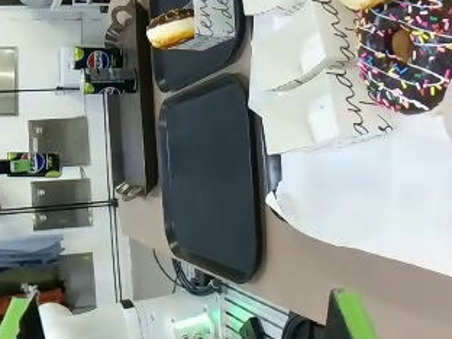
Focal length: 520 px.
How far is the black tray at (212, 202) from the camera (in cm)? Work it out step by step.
Physical span ≈ 27.1 cm
Opposite edges: (205, 82), (213, 275)
Apparent span = √((213 - 205)² + (275 - 82)²) = 193 px
Depth = focal length · physical span / apparent span = 520 · 27.1 / 193 = 73.0 cm
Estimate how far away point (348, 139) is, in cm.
39.7
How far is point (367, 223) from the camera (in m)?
0.388
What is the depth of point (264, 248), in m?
0.599
